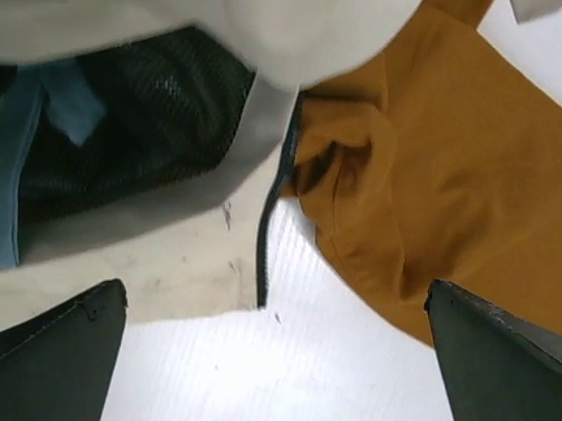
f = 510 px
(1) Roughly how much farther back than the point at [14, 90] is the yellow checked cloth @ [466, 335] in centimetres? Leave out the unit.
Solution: no yellow checked cloth in this image
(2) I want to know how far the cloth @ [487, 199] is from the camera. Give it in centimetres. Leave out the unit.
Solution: 33.5
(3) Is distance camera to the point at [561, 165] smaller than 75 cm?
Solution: yes
